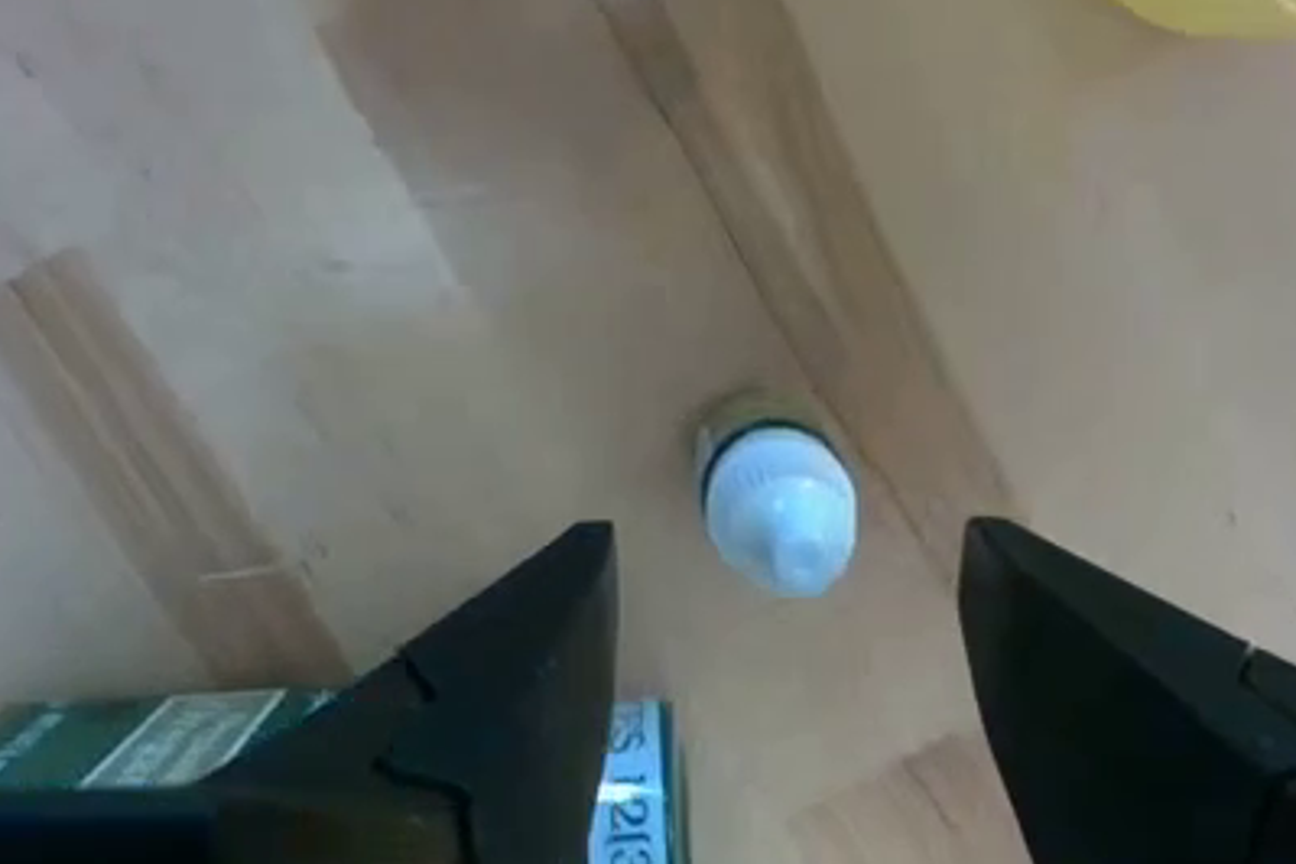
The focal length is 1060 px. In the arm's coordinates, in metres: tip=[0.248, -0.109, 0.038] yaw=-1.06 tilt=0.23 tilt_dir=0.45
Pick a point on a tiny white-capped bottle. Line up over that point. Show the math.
Tiny white-capped bottle: at (774, 508)
Spot straight below the gripper: (806, 565)
Gap right in the image ≈ -0.003 m
Gap up in the image ≈ 0.006 m
Image right, in the arm's axes = (cos(yaw), sin(yaw)) = (cos(-1.06), sin(-1.06)) = (0.489, -0.872)
Image up, in the arm's axes = (-sin(yaw), cos(yaw)) = (0.872, 0.489)
Move = gap right × image right + gap up × image up = -0.003 × (0.489, -0.872) + 0.006 × (0.872, 0.489) = (0.004, 0.006) m
Goal = tip + move = (0.248, -0.109) + (0.004, 0.006) = (0.252, -0.103) m
Length of the move = √(0.004² + 0.006²) = 0.007 m
Already lined up (within 0.02 m)? 0.007 < 0.02, so yes
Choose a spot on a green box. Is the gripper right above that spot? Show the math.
Green box: at (170, 745)
Spot straight below the gripper: (806, 565)
Gap right in the image ≈ -0.081 m
Gap up in the image ≈ -0.030 m
Image right, in the arm's axes = (cos(yaw), sin(yaw)) = (cos(-1.06), sin(-1.06)) = (0.489, -0.872)
Image up, in the arm's axes = (-sin(yaw), cos(yaw)) = (0.872, 0.489)
Move = gap right × image right + gap up × image up = -0.081 × (0.489, -0.872) + (-0.030) × (0.872, 0.489) = (-0.066, 0.056) m
Goal = tip + move = (0.248, -0.109) + (-0.066, 0.056) = (0.182, -0.053) m
Length of the move = √((-0.066)² + 0.056²) = 0.087 m
Lined up (within 0.02 m)? 0.087 ≥ 0.02, so no
